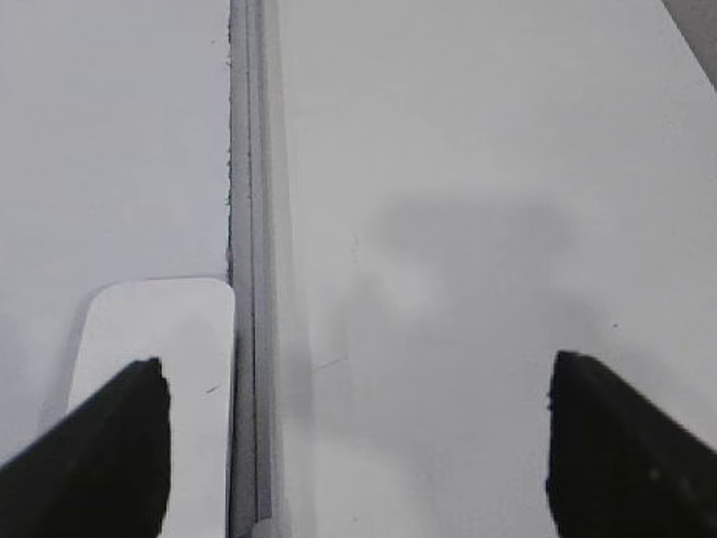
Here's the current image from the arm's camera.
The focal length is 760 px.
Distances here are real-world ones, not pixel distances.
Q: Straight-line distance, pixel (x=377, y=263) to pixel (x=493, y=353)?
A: 7.3 cm
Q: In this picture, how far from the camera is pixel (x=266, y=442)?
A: 30.7 cm
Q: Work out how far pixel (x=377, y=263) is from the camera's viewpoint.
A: 37.8 cm
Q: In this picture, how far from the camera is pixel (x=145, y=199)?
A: 39.1 cm
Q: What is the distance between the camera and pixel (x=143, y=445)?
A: 10.7 cm
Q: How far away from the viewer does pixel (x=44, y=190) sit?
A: 39.5 cm
